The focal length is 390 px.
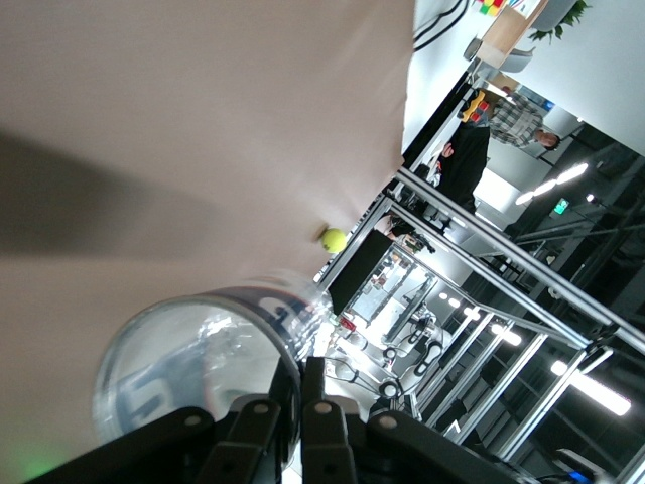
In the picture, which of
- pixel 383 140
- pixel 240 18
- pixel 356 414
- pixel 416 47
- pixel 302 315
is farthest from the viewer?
pixel 383 140

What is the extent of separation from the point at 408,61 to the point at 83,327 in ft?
2.159

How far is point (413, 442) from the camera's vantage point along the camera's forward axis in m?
0.101

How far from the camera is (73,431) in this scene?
49.3cm

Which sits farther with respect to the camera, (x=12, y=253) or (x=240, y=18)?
(x=240, y=18)

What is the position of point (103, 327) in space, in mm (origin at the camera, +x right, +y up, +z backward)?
(-226, -82, -394)

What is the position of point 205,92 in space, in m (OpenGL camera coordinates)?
(-0.093, 0.119, -0.301)

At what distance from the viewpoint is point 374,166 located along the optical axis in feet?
3.493

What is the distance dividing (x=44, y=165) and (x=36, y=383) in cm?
24.3

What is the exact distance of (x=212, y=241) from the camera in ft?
1.601

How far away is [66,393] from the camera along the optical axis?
0.418m

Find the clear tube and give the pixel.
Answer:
(202,353)

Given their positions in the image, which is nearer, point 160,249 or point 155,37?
point 155,37

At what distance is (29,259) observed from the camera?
25.9cm

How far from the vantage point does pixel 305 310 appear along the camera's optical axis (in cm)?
18.7

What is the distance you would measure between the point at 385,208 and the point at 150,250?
180.1 centimetres

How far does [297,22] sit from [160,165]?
17.6 centimetres

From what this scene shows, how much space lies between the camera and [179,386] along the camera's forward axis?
0.596 feet
